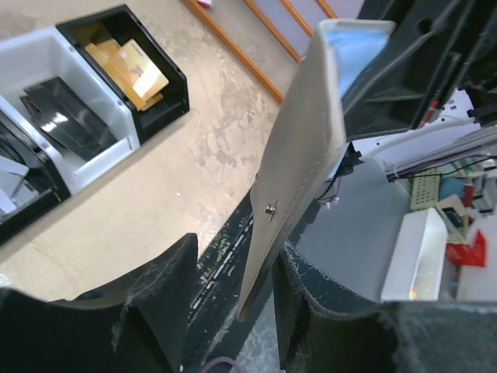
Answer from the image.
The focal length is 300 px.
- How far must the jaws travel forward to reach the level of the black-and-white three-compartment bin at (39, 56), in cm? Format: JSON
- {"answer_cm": 31.4}
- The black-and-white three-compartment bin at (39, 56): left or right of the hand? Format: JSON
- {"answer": "left"}
